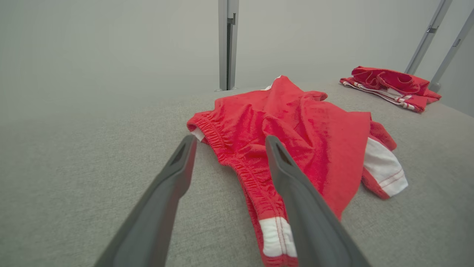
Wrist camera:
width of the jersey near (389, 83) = 6.2 centimetres
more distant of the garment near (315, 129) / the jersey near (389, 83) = the jersey
